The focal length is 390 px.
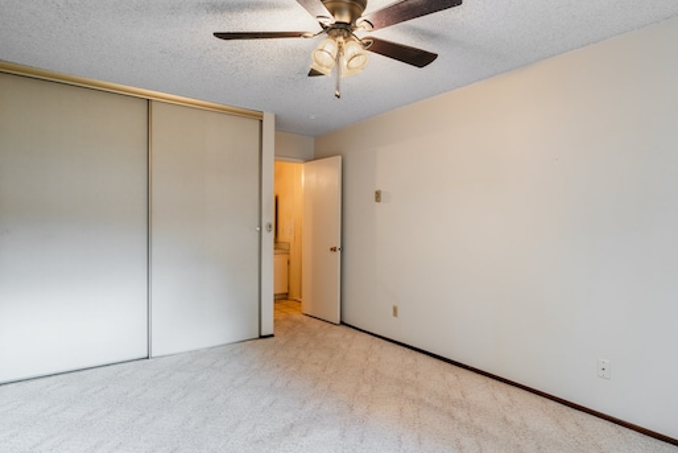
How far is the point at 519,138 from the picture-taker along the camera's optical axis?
2.94 metres

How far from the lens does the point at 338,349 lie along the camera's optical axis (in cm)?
385

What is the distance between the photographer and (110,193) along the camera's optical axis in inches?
135

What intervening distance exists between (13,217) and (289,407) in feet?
8.26

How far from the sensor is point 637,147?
233cm

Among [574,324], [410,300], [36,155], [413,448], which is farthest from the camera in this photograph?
[410,300]

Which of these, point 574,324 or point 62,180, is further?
point 62,180

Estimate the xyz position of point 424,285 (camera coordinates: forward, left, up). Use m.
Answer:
(3.72, -0.81, -0.56)

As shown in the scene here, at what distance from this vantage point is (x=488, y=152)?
3.16m

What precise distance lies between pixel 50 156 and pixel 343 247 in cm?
295

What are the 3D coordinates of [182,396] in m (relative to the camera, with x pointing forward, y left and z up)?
(2.83, 1.10, -1.20)

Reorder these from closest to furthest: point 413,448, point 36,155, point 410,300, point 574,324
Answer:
point 413,448 → point 574,324 → point 36,155 → point 410,300

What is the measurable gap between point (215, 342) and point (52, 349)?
1.31 meters

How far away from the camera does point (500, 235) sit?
307 centimetres

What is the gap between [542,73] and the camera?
2.79 metres

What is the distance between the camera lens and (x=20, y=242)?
3.07 meters

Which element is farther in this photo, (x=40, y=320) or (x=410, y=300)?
(x=410, y=300)

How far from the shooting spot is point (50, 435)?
7.62ft

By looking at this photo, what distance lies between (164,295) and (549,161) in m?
3.42

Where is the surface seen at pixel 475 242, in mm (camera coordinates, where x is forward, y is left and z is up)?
(3259, -1137, -131)

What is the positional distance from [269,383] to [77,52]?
2738mm

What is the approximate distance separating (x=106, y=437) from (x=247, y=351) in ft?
5.10
